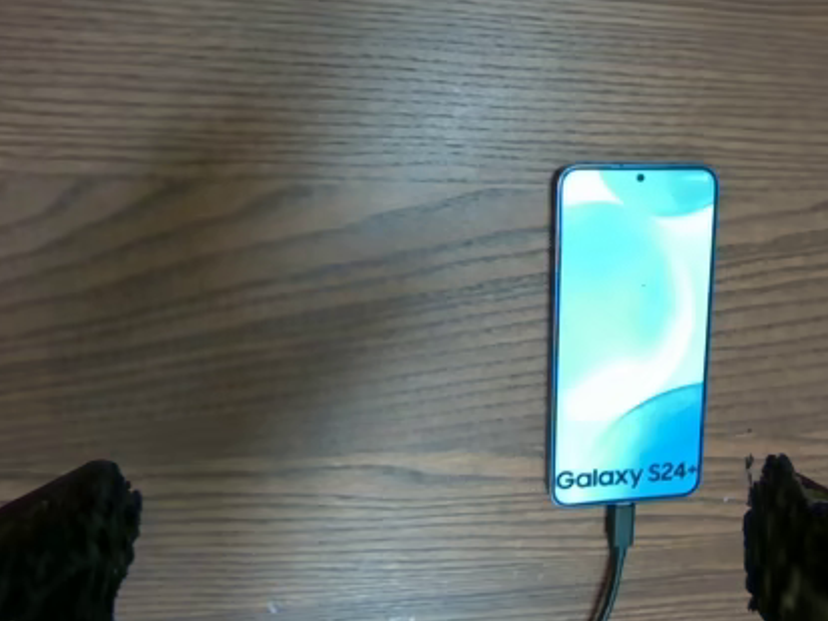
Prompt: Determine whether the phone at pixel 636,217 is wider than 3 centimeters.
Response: Yes

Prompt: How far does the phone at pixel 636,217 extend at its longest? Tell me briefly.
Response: around 15.7 centimeters

